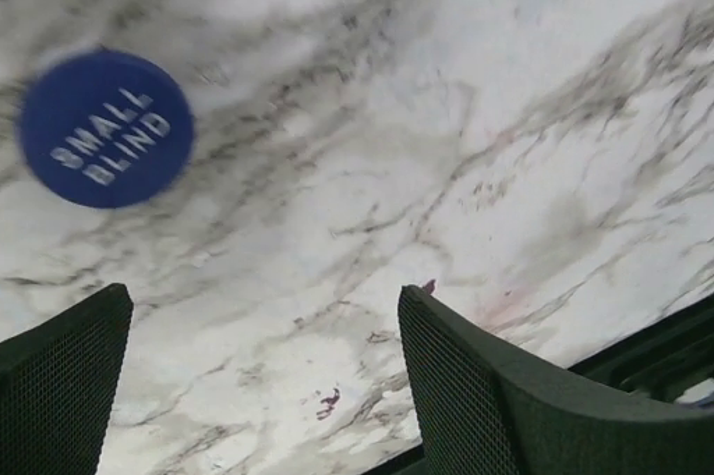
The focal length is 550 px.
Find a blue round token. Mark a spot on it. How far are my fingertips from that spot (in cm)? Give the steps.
Where the fingertips would meet: pixel (262, 296), depth ≈ 14.9 cm
Blue round token: pixel (105, 119), depth ≈ 14.8 cm
Ahead = object depth - fingertip depth = 14.8 - 14.9 = -0.1 cm
Right of the fingertips ≈ -4.3 cm
Down from the fingertips ≈ -4.8 cm
Total distance = √(ahead² + right² + down²) = √((-0.1)² + (-4.3)² + (-4.8)²) = 6.4 cm
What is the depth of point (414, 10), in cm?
16.0
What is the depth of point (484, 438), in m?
0.09
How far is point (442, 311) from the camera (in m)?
0.12
